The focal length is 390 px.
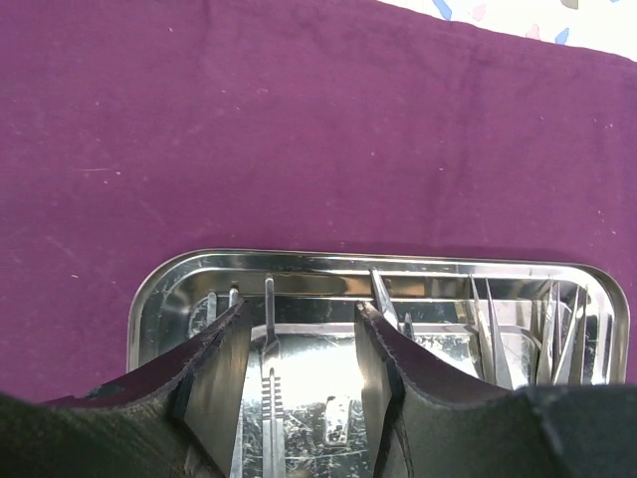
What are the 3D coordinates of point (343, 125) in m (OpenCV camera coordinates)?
(0.009, -0.054, 0.181)

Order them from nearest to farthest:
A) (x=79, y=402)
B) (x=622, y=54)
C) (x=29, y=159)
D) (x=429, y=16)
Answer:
(x=79, y=402) → (x=29, y=159) → (x=429, y=16) → (x=622, y=54)

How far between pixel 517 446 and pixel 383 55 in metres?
0.18

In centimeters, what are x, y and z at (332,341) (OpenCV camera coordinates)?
(0.4, 4.7, 18.3)

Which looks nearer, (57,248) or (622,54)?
(57,248)

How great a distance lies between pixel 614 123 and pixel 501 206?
0.08 meters

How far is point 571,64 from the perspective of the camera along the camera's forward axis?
0.657 ft

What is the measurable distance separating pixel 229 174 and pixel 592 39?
0.664ft

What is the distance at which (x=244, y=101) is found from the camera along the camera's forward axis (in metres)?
0.17

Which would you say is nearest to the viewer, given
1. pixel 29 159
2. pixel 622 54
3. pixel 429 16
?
pixel 29 159

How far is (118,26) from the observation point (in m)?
0.16

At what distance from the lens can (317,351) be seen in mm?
182

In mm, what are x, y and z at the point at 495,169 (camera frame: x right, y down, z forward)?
(86, -37, 195)

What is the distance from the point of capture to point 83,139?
0.532ft

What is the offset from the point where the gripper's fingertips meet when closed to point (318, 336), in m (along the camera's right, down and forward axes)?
(0.005, 0.020, 0.034)

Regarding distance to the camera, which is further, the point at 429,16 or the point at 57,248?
the point at 429,16

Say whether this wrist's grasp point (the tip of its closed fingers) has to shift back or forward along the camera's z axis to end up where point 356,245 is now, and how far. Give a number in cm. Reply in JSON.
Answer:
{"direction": "forward", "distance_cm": 3.6}

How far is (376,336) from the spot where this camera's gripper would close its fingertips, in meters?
0.05

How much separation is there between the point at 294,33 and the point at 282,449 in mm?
192

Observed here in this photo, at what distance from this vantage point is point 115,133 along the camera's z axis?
0.539 ft

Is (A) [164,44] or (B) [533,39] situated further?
(B) [533,39]

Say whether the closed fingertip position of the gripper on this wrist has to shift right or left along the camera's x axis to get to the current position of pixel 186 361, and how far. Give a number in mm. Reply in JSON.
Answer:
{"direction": "left", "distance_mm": 24}

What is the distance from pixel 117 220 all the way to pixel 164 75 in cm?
6.6

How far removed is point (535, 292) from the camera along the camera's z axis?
7.88 inches

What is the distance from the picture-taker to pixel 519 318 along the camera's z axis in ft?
0.66

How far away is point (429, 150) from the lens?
0.19m

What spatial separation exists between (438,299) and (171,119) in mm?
149
